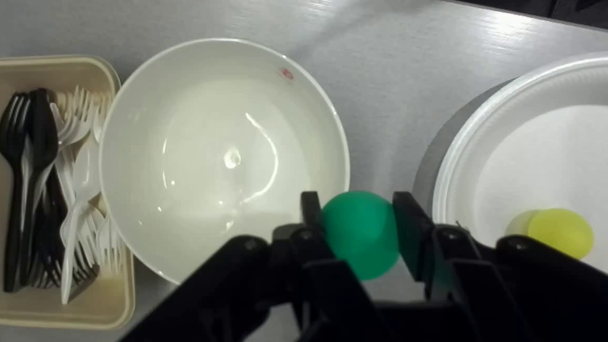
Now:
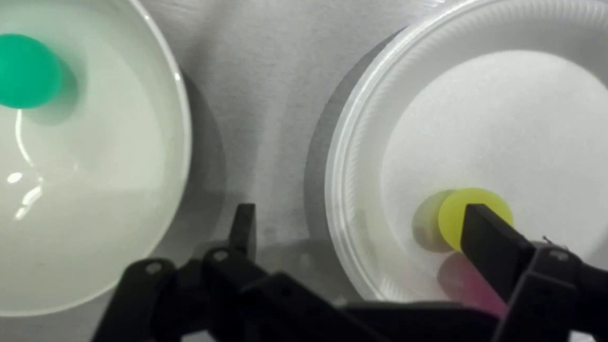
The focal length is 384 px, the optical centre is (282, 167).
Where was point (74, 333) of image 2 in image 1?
hidden
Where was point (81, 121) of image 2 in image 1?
[246, 159]
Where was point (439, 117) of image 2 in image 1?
[523, 155]
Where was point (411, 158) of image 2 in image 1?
[499, 188]
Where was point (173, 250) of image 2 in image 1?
hidden
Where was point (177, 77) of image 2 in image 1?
[342, 133]
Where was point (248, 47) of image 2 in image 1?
[369, 104]
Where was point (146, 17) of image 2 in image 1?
[325, 95]
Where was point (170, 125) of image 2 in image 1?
[318, 163]
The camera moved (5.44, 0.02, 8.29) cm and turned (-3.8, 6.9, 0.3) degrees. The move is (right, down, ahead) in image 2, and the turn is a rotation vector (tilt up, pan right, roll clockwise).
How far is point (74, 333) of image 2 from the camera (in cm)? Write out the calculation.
In image 1: hidden, so can't triangulate
Estimated depth ≈ 27.5 cm
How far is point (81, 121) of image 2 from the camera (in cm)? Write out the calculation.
In image 1: (246, 159)
Lens distortion: small
Corrected for the turn = (246, 159) rotated by (3.8, -6.9, -0.3) degrees = (198, 133)
Disparity in x = 198 - 81 = 117 px
Pixels from centre = 198 - 282 = -84 px
Depth = (focal length · move right - pixels from centre · move ahead) / disparity = (384 · 5.44 - (-84) · 8.29) / 117 = (2088.96 - (-696.36)) / 117 = 2785.32 / 117 = 23.8 cm
